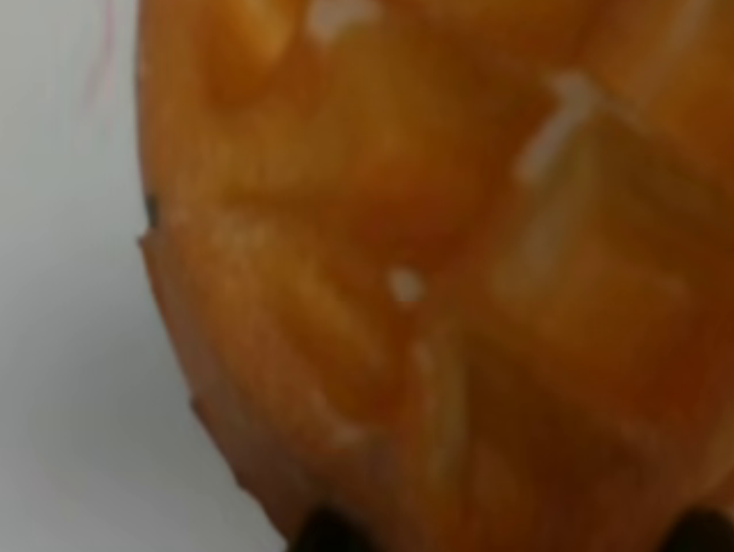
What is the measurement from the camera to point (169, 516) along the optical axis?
0.215 m

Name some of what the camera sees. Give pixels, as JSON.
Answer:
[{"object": "bakery", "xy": [541, 242]}]

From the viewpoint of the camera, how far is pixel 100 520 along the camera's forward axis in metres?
0.218

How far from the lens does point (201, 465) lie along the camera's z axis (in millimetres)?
218

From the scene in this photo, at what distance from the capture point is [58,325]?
0.233 meters

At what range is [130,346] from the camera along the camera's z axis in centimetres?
22.8

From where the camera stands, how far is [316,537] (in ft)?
0.359
